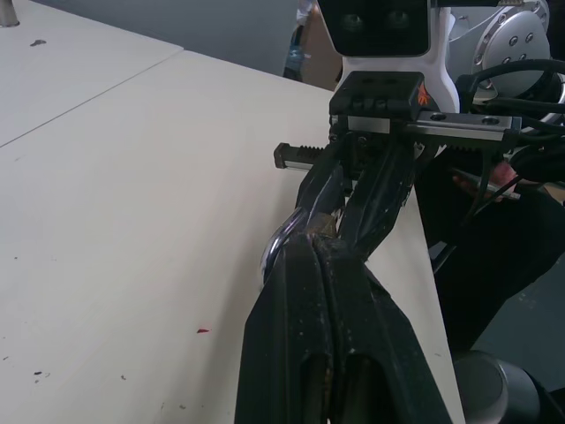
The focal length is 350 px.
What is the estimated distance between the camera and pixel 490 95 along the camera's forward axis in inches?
8.86

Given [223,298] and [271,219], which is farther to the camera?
[271,219]

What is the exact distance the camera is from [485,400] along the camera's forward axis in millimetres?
348

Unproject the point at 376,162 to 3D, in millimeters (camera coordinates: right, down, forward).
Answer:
(39, -21, 145)

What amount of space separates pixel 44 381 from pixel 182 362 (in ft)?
0.213

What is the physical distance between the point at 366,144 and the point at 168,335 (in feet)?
0.499

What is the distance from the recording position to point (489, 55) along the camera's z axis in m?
0.215

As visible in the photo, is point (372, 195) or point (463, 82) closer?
point (372, 195)

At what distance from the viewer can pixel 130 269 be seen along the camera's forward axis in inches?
8.91

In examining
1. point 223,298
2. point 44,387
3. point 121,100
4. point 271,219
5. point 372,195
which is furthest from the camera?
point 121,100

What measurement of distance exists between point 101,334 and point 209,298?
0.212 feet

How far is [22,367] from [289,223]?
155 mm

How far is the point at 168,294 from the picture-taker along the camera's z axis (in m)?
0.220

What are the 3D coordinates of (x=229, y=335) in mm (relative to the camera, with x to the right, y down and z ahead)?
(-32, 74, 210)

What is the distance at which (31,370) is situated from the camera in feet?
0.553

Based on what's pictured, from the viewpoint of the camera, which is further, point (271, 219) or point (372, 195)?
point (271, 219)

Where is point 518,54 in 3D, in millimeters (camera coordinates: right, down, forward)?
(152, -102, 221)

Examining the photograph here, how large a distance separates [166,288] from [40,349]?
0.072 meters

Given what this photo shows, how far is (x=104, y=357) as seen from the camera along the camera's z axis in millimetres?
183

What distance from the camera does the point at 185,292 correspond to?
0.737 feet

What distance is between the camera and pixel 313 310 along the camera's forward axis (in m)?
0.064

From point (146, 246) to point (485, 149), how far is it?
21.1 centimetres

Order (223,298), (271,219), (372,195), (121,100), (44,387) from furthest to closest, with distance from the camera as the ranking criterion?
(121,100) → (271,219) → (223,298) → (44,387) → (372,195)
